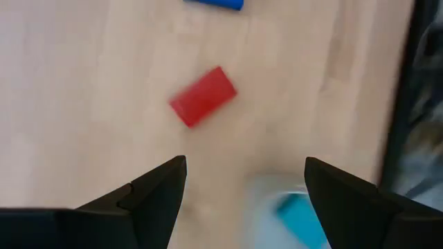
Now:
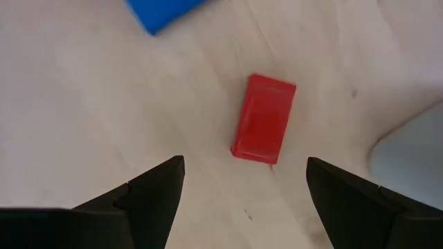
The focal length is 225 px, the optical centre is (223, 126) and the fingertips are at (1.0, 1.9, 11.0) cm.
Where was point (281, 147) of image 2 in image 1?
[200, 121]
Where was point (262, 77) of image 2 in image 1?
[222, 72]
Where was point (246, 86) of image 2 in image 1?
[210, 70]
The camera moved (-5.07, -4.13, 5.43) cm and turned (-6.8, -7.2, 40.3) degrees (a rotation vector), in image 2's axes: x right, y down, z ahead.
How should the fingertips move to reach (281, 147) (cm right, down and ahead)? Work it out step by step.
In image 1: (200, 121)
Lens distortion: small
Without the rotation = (200, 121) rotated by (6.8, 7.2, -40.3) degrees = (219, 103)
Parallax in x = 219 - 281 = -62 px
Pixels from centre = 219 - 223 = -4 px
Depth = (focal length × move right - pixels from centre × move ahead) / parallax = (225 × (-5.07) - (-4) × 5.43) / (-62) = (-1140.75 - (-21.72)) / (-62) = -1119.03 / (-62) = 18.0 cm
Right of the camera = (x - centre x) × depth / focal length = (281 - 223) × 18.0 / 225 = 4.6 cm
Down from the camera = (y - centre y) × depth / focal length = (147 - 126) × 18.0 / 225 = 1.7 cm
From the fingertips = (right, down, depth) - fingertips = (4.6, 1.7, 18.0) - (1.0, 1.9, 11.0) = (3.6, -0.2, 7.0) cm
Between the fingers? no
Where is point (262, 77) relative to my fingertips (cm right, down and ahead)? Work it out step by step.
In image 1: (222, 72)
Lens distortion: small
Without the rotation = (222, 72) rotated by (6.8, 7.2, -40.3) degrees = (203, 50)
Parallax in x = 203 - 262 = -59 px
Pixels from centre = 203 - 223 = -20 px
Depth = (focal length × move right - pixels from centre × move ahead) / parallax = (225 × (-5.07) - (-20) × 5.43) / (-59) = (-1140.75 - (-108.6)) / (-59) = -1032.15 / (-59) = 17.5 cm
Right of the camera = (x - centre x) × depth / focal length = (262 - 223) × 17.5 / 225 = 3.0 cm
Down from the camera = (y - centre y) × depth / focal length = (77 - 126) × 17.5 / 225 = -3.8 cm
From the fingertips = (right, down, depth) - fingertips = (3.0, -3.8, 17.5) - (1.0, 1.9, 11.0) = (2.0, -5.7, 6.5) cm
Between the fingers? no
